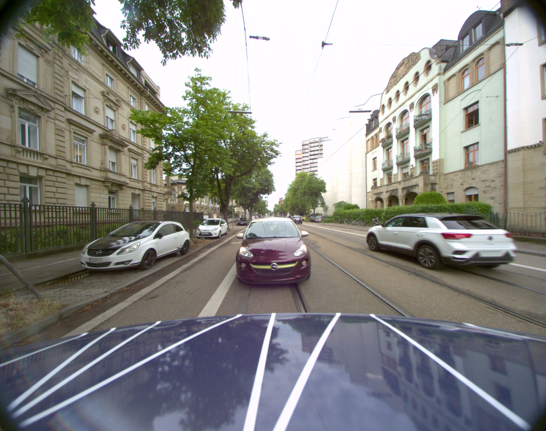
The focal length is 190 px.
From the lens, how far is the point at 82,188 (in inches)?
597

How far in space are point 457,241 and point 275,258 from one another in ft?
13.7

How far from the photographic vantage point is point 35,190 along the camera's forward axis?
12.2m

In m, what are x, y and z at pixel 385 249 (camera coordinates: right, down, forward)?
(3.95, 1.14, 6.79)

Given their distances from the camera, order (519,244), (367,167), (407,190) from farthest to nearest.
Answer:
(367,167), (407,190), (519,244)

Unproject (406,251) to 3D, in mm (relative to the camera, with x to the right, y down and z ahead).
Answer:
(3990, 1019, 5793)

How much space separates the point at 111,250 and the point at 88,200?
14.9 m

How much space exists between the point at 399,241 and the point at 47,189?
64.8ft

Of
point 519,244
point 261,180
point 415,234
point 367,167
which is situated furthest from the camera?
point 261,180

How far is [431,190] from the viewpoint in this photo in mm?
19125

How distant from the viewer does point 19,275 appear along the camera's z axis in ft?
17.8

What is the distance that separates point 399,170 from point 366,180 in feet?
30.1

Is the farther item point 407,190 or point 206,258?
point 407,190

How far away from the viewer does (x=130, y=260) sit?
529 cm

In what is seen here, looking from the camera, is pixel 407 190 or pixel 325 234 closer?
pixel 325 234

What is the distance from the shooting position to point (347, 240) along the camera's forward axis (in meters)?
11.9

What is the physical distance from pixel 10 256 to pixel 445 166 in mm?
29498

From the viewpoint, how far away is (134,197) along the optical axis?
21795mm

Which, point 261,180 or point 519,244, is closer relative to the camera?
point 519,244

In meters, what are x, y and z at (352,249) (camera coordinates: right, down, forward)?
(3.65, 1.49, 8.90)

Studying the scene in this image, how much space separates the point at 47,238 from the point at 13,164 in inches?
287

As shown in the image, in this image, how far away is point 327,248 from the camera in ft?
29.9

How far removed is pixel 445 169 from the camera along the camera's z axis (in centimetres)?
1892
